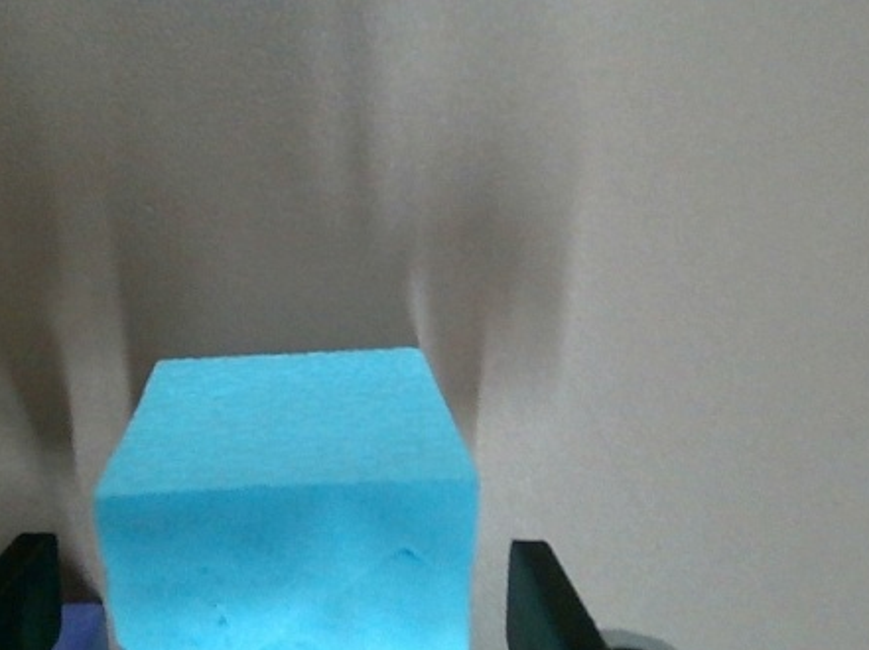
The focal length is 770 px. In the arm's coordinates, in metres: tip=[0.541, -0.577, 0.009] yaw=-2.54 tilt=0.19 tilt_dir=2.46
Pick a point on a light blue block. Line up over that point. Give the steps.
Light blue block: pixel (288, 540)
Going straight down, the gripper lands at: (285, 578)
Error right in the picture ≈ 0.002 m
Error up in the picture ≈ 0.038 m
Picture right, in the arm's axes = (cos(yaw), sin(yaw)) = (cos(-2.54), sin(-2.54)) = (-0.824, -0.566)
Picture up, in the arm's axes = (-sin(yaw), cos(yaw)) = (0.566, -0.824)
Move = error right × picture right + error up × picture up = 0.002 × (-0.824, -0.566) + 0.038 × (0.566, -0.824) = (0.020, -0.032) m
Target = tip + move = (0.541, -0.577) + (0.020, -0.032) = (0.561, -0.609) m
Length of the move = √(0.020² + (-0.032)²) = 0.038 m
Lined up to begin with (within 0.02 m)? 0.038 ≥ 0.02, so no
